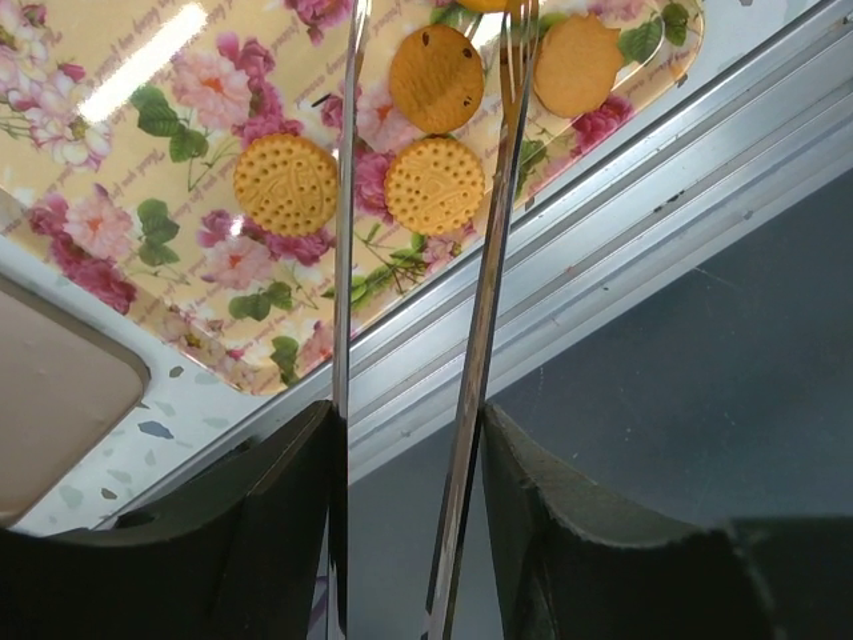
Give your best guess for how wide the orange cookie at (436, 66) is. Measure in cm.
4.2 cm.
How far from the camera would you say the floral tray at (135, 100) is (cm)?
22.0 cm.
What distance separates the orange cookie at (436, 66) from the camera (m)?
0.219 m.
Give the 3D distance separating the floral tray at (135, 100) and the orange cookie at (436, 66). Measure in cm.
13.0 cm.
